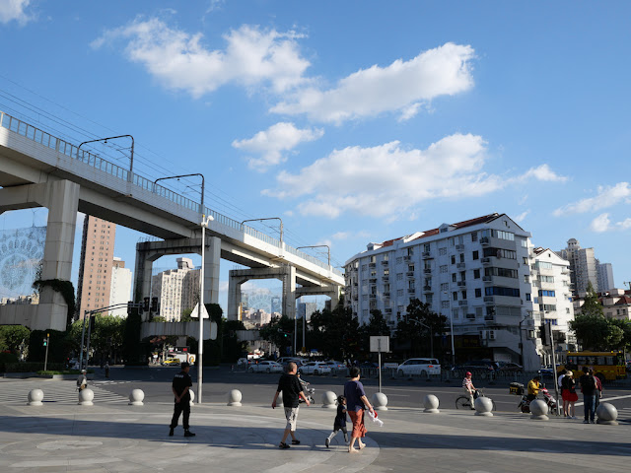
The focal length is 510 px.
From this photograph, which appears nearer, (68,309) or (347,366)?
(68,309)

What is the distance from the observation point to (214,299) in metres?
64.8

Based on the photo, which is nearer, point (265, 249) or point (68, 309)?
point (68, 309)

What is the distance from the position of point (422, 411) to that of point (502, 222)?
196 ft

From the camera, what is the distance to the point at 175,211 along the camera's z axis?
57656 mm

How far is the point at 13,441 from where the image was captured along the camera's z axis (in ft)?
35.4

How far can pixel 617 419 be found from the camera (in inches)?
650

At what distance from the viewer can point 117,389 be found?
29.4m

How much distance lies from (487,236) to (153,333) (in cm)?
4663

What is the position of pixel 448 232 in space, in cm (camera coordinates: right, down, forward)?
(2002, -67, 7625)

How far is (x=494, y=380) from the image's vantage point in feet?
126

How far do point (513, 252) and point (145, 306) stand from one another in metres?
51.1

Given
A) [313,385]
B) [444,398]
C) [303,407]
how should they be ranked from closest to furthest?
[303,407] → [444,398] → [313,385]

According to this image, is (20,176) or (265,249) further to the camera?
(265,249)

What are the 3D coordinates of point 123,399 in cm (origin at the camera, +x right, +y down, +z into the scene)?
(-867, 738, 2284)

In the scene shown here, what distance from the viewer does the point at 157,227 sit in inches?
2295

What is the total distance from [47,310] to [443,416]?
118 feet

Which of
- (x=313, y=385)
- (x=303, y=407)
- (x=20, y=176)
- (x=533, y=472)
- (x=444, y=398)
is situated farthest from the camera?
(x=20, y=176)

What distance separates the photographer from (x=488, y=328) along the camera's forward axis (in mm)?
68562

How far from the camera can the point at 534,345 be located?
232ft

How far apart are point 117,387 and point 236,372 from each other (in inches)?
1011

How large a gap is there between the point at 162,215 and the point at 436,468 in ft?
176

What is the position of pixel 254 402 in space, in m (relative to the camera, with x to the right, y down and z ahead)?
(-2.69, 7.37, 22.42)
